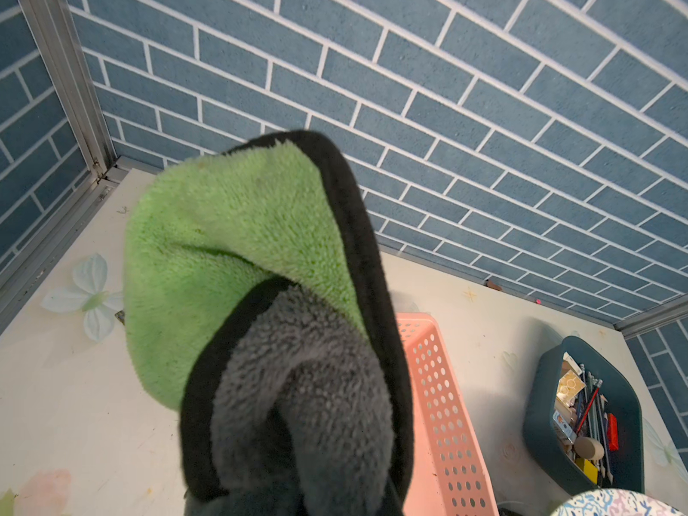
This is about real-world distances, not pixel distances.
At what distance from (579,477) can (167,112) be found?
2.550ft

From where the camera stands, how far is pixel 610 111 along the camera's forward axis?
370 millimetres

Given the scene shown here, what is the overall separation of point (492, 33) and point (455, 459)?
463 mm

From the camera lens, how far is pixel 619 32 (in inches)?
12.32

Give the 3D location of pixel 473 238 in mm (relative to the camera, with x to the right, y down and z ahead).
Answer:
(252, -34, 560)

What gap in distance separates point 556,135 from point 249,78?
0.425m

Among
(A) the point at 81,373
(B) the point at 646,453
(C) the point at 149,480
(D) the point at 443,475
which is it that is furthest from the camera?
(B) the point at 646,453

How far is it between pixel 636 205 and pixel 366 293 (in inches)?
24.42

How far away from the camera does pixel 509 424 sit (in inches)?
18.14

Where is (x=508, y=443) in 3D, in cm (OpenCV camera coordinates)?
(26.2, 27.8, 44.1)

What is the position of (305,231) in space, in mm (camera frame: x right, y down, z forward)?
(-9, -6, 70)

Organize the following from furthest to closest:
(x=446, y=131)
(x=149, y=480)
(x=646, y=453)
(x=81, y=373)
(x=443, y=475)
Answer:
(x=646, y=453), (x=446, y=131), (x=443, y=475), (x=81, y=373), (x=149, y=480)

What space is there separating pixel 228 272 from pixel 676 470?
2.983 feet

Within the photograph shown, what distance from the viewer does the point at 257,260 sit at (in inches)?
2.90

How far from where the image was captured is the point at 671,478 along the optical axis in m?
0.520

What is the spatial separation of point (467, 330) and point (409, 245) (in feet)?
0.624

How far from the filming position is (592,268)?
58.6 cm

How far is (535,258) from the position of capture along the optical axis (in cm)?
58.2

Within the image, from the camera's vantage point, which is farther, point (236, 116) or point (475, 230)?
point (475, 230)

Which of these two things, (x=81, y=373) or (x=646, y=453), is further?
(x=646, y=453)

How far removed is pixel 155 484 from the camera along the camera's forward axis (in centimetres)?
28.8

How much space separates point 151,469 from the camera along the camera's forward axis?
0.293 m
